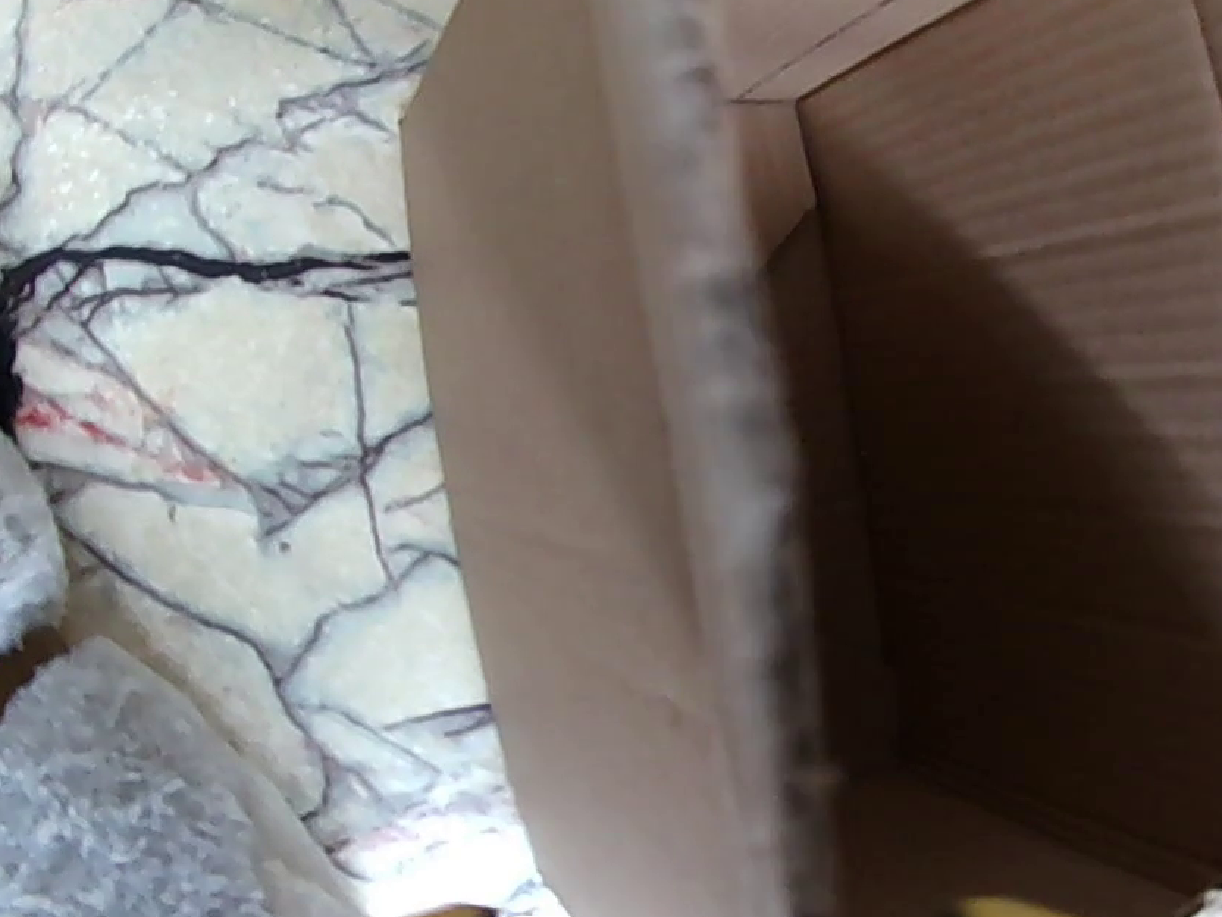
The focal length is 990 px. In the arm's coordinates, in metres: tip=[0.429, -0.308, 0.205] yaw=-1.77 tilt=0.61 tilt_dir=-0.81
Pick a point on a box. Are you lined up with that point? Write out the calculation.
Box: at (810, 379)
Going straight down, the gripper lands at: (425, 631)
Gap right in the image ≈ 0.119 m
Gap up in the image ≈ 0.075 m
Image right, in the arm's axes = (cos(yaw), sin(yaw)) = (cos(-1.77), sin(-1.77)) = (-0.198, -0.980)
Image up, in the arm's axes = (-sin(yaw), cos(yaw)) = (0.980, -0.198)
Move = gap right × image right + gap up × image up = 0.119 × (-0.198, -0.980) + 0.075 × (0.980, -0.198) = (0.050, -0.131) m
Goal = tip + move = (0.429, -0.308) + (0.050, -0.131) = (0.479, -0.439) m
Length of the move = √(0.050² + (-0.131)²) = 0.140 m
Lined up (within 0.02 m)? 0.140 ≥ 0.02, so no
